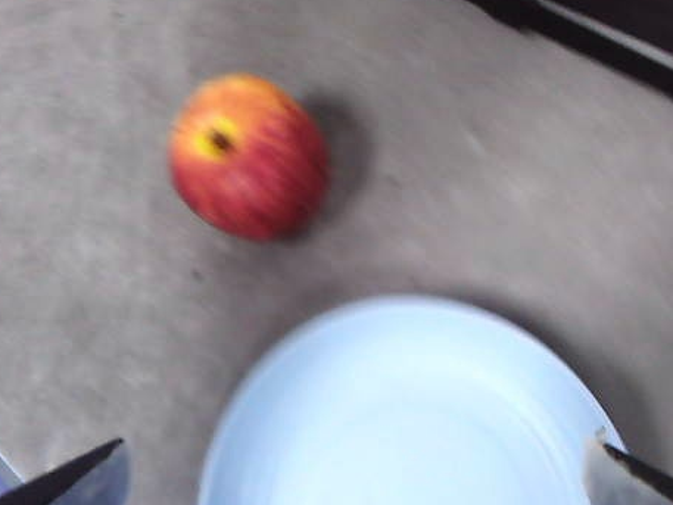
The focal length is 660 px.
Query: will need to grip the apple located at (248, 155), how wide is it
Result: 76mm.
